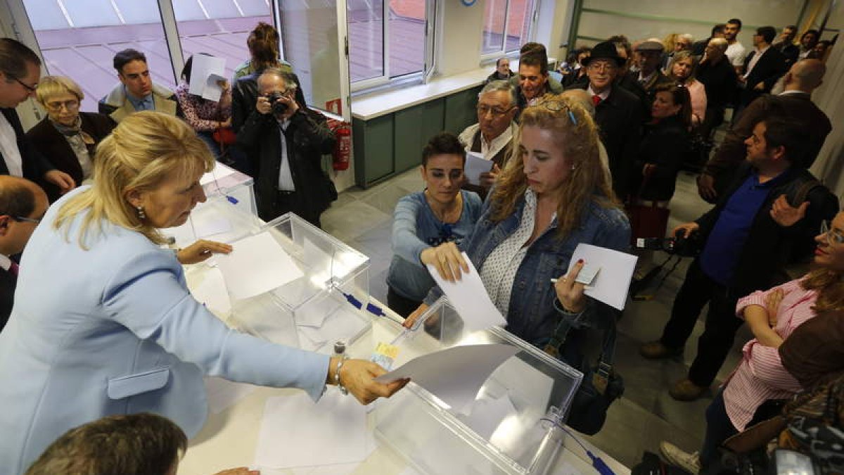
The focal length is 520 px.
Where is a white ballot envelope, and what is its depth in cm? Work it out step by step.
Pixel: (608, 274)
Edges: (582, 243), (626, 300)
Size in the image = sqrt((626 - 582)^2 + (300 - 243)^2) = 72 px
True size: about 20.0 cm
Distance = focal length * true size / size in the image = 520 * 20.0 / 72 = 144.4 cm
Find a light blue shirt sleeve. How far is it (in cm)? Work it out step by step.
Pixel: (200, 330)
Edges: (110, 279), (321, 392)
Size in the image = sqrt((321 - 110)^2 + (392 - 279)^2) = 239 px
True size: about 52.8 cm
Distance = focal length * true size / size in the image = 520 * 52.8 / 239 = 114.9 cm
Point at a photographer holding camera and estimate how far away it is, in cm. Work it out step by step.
Pixel: (743, 246)
Edges: (670, 393), (804, 131)
Size in the image = sqrt((804 - 670)^2 + (393 - 131)^2) = 294 px
True size: about 125.9 cm
Distance = focal length * true size / size in the image = 520 * 125.9 / 294 = 222.7 cm
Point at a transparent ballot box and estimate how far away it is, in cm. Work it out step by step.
Pixel: (485, 420)
Edges: (379, 402), (561, 420)
Size in the image = sqrt((561 - 379)^2 + (420 - 402)^2) = 183 px
True size: about 48.0 cm
Distance = focal length * true size / size in the image = 520 * 48.0 / 183 = 136.4 cm
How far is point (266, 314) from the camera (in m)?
1.683
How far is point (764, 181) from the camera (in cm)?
215.2
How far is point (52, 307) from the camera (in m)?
1.116
